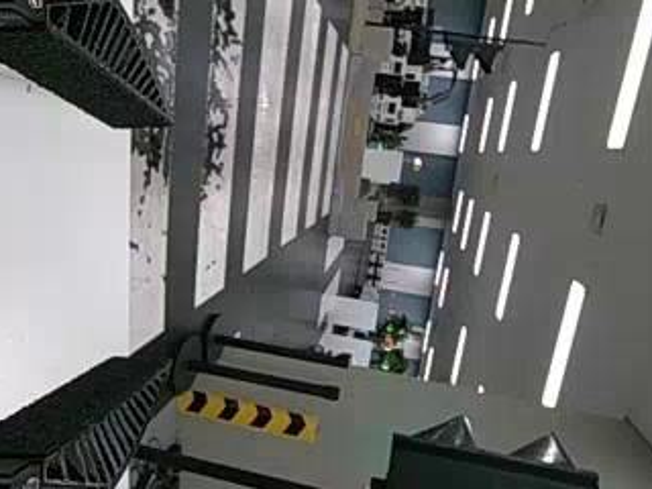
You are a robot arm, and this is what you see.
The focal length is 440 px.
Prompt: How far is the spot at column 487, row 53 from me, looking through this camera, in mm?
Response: About 5719 mm.

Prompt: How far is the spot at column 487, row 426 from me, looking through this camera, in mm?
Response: About 2559 mm.

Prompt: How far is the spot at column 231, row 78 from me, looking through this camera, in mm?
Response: About 2491 mm.

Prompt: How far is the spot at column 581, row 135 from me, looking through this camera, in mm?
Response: About 4322 mm.

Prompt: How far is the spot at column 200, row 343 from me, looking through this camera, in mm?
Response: About 2594 mm.

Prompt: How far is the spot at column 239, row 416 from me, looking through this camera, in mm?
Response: About 2397 mm.

